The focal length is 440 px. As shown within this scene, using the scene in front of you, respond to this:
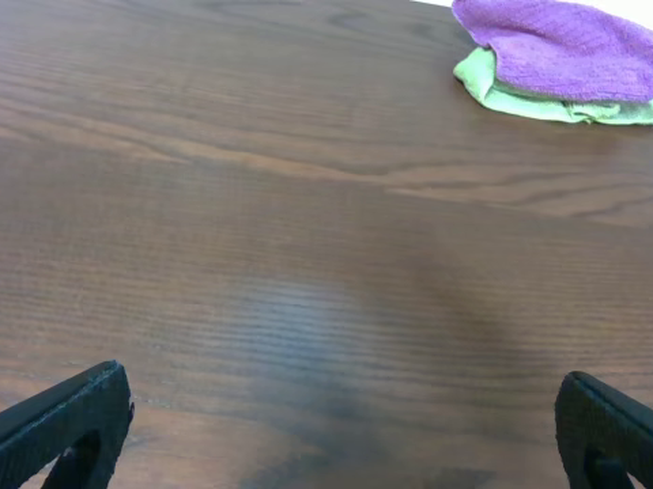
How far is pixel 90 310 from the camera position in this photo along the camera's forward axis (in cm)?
23.3

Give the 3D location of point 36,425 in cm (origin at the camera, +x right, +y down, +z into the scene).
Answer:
(-4.6, 2.9, 7.0)

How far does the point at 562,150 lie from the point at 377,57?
195 millimetres

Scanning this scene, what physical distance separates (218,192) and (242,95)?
114 millimetres

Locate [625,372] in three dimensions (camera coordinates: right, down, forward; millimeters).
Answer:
(172, 74, 246)

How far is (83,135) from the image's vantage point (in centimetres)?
31.5

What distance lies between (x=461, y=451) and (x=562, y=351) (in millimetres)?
91

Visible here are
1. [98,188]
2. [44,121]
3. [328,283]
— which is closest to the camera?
[328,283]

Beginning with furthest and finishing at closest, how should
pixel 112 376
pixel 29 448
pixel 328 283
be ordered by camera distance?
pixel 328 283 > pixel 112 376 > pixel 29 448

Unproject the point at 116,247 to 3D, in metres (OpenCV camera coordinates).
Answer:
(-0.122, 0.002, 0.259)

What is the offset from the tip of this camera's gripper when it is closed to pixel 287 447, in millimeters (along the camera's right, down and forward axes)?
(-20, 59, 108)

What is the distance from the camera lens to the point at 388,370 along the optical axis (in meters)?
0.231

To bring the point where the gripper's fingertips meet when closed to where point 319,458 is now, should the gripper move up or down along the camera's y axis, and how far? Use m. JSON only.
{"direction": "down", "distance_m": 0.064}

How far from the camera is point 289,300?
0.822ft

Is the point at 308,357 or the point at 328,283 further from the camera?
the point at 328,283

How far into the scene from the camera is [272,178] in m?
0.310

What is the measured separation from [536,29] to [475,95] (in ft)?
0.333

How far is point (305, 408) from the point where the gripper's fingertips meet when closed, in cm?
12.9

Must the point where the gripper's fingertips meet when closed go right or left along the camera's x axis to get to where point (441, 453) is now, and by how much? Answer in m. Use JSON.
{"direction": "right", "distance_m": 0.052}

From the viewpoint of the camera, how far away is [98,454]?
85 mm

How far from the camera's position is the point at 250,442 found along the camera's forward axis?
20.2 cm

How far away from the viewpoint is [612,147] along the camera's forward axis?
1.270ft

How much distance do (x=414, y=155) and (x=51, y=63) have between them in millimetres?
304

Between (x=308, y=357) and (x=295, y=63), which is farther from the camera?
(x=295, y=63)

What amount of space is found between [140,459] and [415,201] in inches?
8.84

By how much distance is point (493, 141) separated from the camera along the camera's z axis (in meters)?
0.369

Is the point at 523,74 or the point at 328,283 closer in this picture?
the point at 328,283
